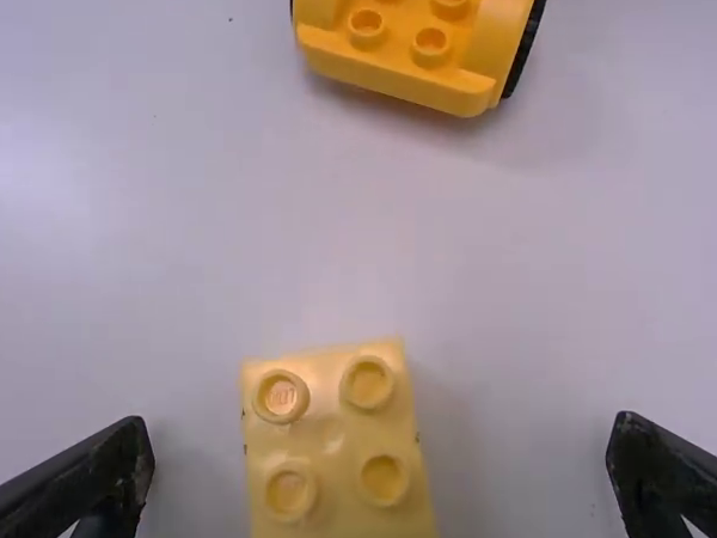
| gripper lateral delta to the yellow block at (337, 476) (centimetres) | 0.8 left |
